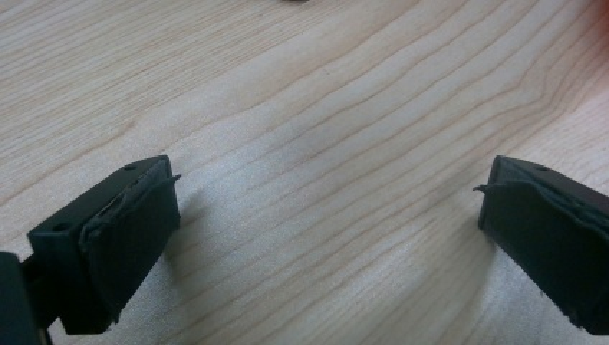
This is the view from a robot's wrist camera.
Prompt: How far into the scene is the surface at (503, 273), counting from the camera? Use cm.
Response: 9.9

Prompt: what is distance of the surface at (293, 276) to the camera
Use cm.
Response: 9.9

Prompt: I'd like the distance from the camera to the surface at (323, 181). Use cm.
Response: 11.0

